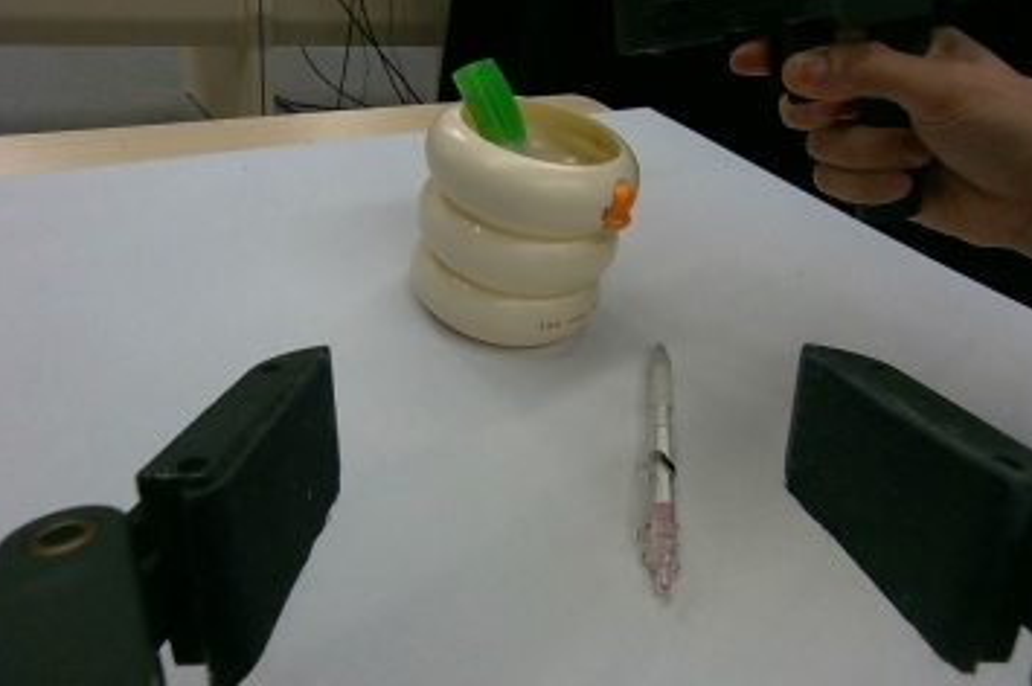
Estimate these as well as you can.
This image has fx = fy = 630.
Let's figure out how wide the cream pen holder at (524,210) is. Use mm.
Something like 95 mm.
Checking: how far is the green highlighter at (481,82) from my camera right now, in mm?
The green highlighter at (481,82) sits about 289 mm away.
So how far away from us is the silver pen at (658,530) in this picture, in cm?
24 cm or so.
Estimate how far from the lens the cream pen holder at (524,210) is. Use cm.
Estimated at 27 cm.
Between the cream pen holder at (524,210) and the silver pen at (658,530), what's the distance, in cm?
Roughly 14 cm.
